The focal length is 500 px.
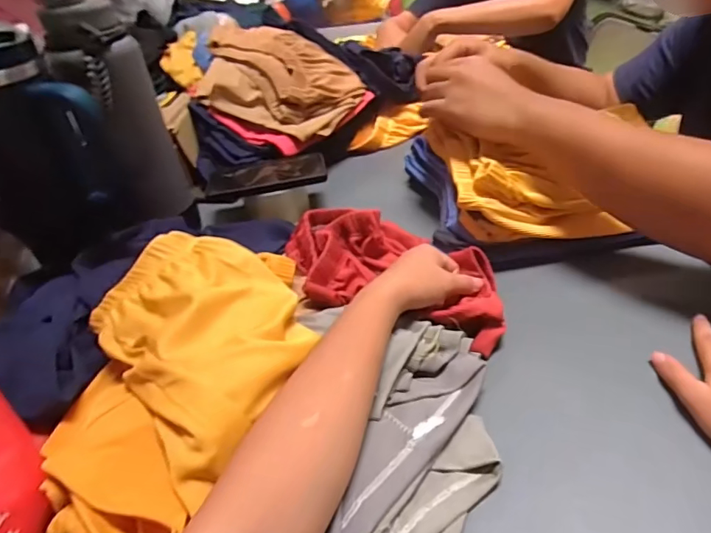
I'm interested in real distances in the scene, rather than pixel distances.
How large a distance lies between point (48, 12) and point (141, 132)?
0.424 ft

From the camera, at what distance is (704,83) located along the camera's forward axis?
2.129ft

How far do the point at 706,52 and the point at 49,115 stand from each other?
79.1 centimetres

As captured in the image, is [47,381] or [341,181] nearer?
[47,381]

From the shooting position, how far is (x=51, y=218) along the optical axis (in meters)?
0.505

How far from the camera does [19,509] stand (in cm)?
36.3

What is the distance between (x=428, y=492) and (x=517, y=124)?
0.367 m

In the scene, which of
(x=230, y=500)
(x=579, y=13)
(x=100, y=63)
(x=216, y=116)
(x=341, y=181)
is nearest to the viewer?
(x=230, y=500)

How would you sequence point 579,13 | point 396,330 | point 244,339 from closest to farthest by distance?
point 244,339 < point 396,330 < point 579,13

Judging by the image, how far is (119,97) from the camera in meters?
0.527

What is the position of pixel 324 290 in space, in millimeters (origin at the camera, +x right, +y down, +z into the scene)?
(-27, 22, 461)

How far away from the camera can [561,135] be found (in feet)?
1.551

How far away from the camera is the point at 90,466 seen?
33.2cm

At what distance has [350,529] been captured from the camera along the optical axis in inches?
12.08

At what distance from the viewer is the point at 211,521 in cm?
26.3

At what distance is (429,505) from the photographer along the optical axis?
32.6 cm

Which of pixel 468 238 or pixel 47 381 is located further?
pixel 468 238

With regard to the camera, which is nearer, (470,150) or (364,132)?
(470,150)

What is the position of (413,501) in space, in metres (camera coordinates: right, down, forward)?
(0.039, 0.157, 0.328)

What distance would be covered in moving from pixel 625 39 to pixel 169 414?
1.390 m

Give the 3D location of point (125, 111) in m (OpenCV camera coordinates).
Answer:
(-0.236, -0.161, 0.537)

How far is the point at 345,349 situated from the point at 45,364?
0.797ft

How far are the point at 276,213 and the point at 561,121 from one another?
14.32 inches
